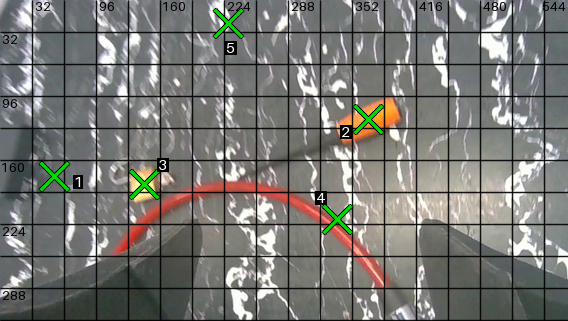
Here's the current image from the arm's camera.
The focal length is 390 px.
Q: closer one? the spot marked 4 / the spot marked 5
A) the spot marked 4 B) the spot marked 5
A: A)
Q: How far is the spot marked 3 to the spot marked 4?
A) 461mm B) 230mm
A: B)
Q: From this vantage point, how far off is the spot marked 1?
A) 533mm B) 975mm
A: A)
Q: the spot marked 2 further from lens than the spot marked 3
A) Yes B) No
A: B)
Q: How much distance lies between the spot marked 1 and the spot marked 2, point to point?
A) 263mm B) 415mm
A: B)
